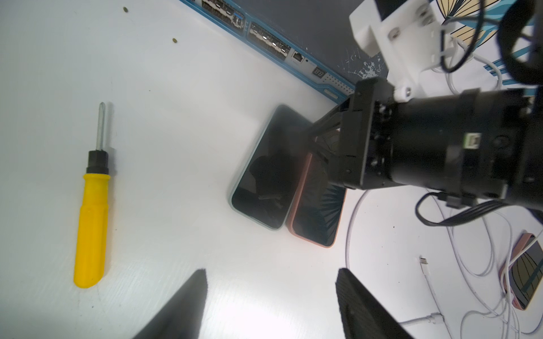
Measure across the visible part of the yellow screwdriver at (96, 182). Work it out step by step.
True span ≈ 16.5 cm
Edges: (87, 287), (103, 103)
Span in the image = √((103 - 87)² + (287 - 103)²) = 185 px
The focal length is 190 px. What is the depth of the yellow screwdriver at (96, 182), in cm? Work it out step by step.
Depth = focal length · true span / span in the image = 190 · 16.5 / 185 = 16.9 cm
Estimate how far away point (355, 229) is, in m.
0.275
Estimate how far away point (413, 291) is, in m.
0.290
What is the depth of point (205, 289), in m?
0.095
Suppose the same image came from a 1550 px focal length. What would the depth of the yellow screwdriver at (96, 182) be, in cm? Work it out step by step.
Depth = focal length · true span / span in the image = 1550 · 16.5 / 185 = 138.2 cm
